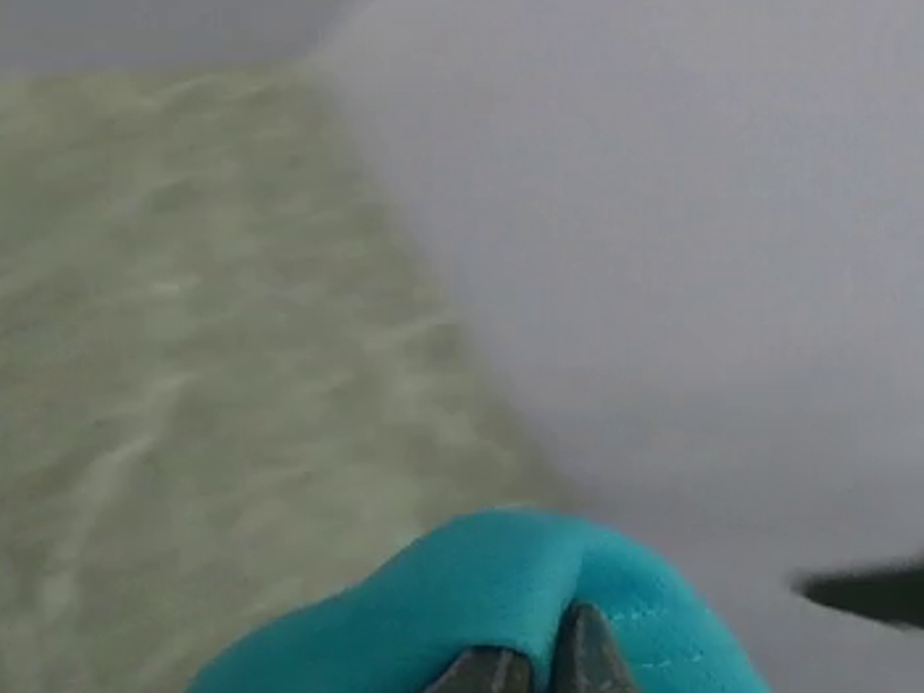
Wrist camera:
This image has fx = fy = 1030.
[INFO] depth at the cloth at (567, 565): 14 cm
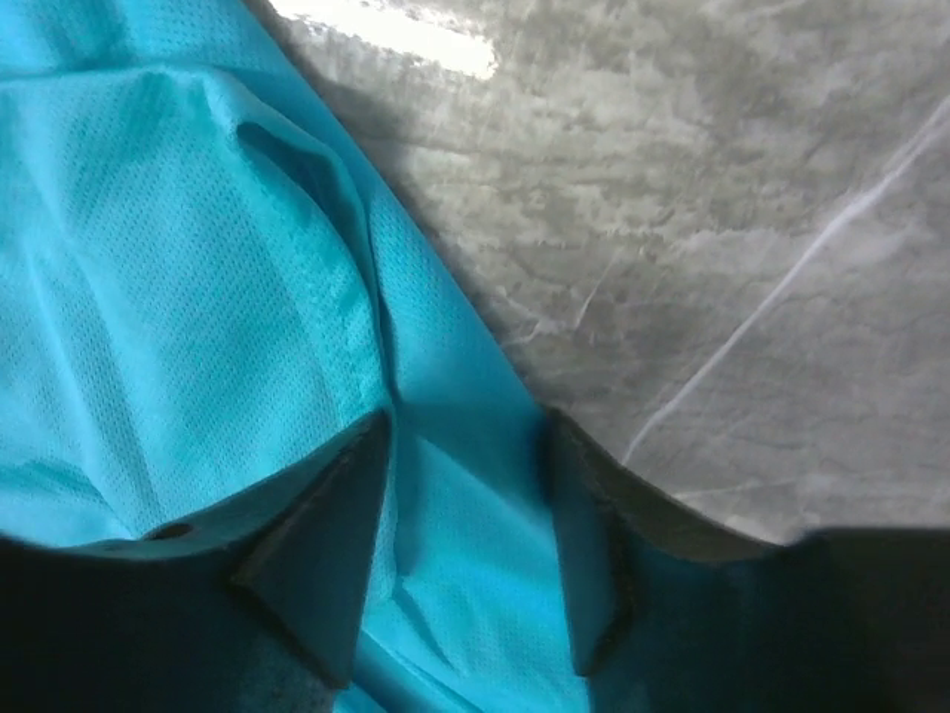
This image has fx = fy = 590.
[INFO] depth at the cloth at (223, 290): 14 cm
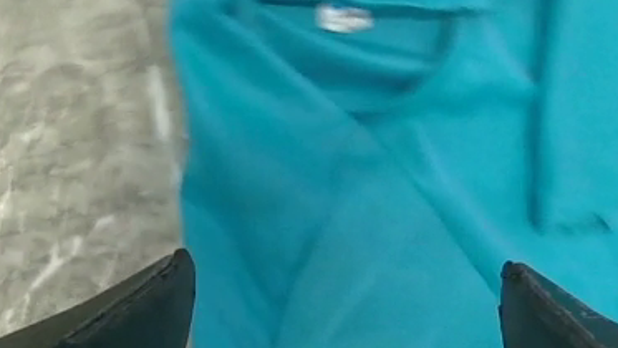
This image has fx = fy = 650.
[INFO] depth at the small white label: 31 cm
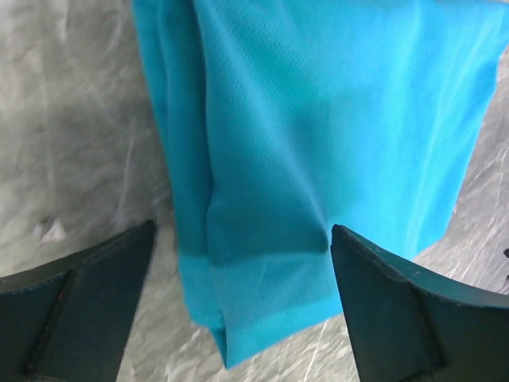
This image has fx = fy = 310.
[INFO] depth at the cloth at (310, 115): 14 cm
